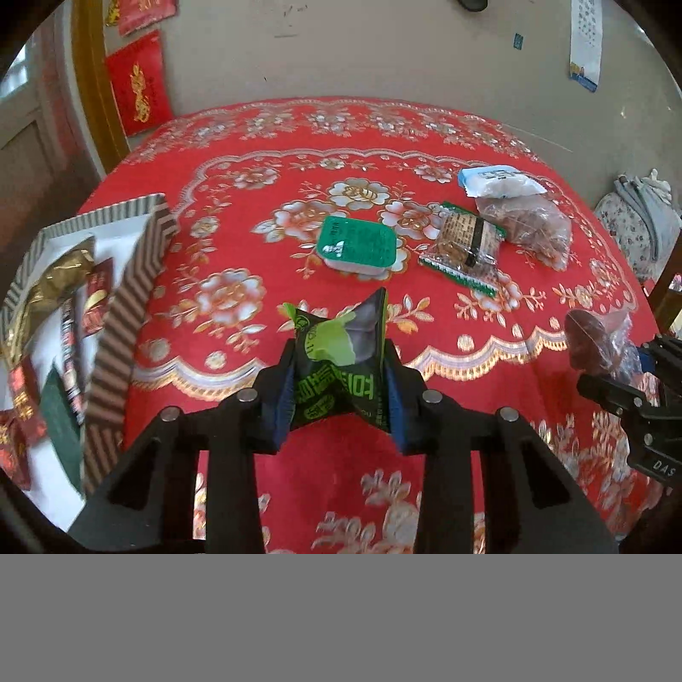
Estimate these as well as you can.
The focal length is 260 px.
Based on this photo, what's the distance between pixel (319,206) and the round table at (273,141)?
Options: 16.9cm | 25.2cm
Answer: 16.9cm
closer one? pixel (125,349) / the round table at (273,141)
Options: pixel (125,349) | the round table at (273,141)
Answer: pixel (125,349)
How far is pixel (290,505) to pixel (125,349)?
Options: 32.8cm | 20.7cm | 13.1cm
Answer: 13.1cm
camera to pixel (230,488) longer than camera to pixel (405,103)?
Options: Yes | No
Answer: No
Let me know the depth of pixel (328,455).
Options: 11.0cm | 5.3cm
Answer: 11.0cm
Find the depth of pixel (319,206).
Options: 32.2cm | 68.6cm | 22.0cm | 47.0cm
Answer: 22.0cm
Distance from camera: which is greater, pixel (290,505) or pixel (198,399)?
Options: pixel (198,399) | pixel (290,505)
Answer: pixel (198,399)
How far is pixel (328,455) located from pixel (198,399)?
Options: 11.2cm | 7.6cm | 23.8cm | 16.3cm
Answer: 7.6cm
